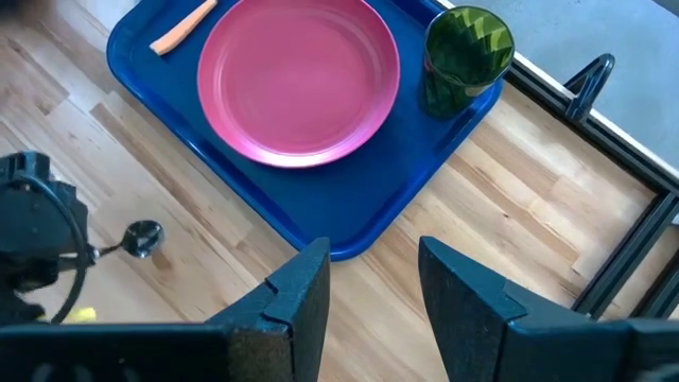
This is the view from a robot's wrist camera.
Q1. camera to the cup near column 470, row 40 distance pls
No need to be exact.
A1. approximately 15 in

Q2. Work out how much the end effector should move sideways and vertically to point at the cup near column 470, row 40. No need to be exact.
A2. 5 in right, 3 in up

